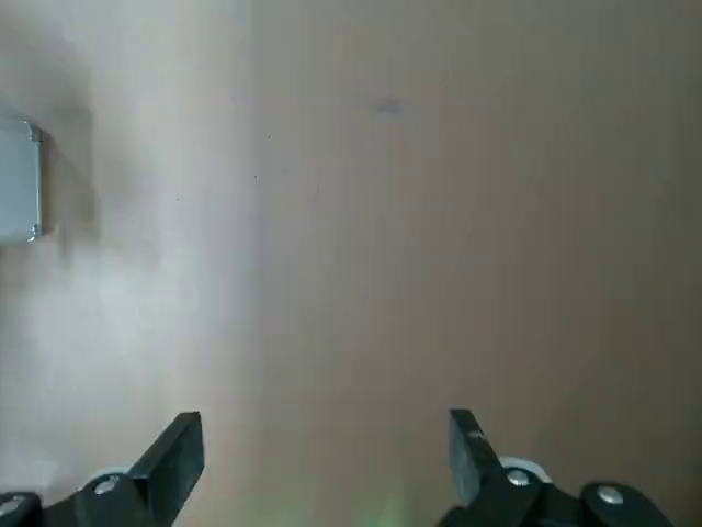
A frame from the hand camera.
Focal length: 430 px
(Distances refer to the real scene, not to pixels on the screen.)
| distance between the point at 491,509 and the point at 20,457 | 0.849 m |
| direct distance the point at 465,444–the point at 587,55 | 0.579 m |
| the point at 587,55 range from camera | 0.527 m |
| the point at 491,509 range from camera | 0.086 m |
| camera-to-point at 465,444 distance | 0.116 m |
